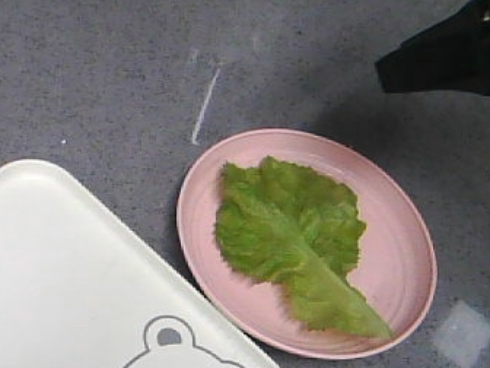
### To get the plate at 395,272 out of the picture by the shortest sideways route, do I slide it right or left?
right

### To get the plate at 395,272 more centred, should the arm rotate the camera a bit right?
yes

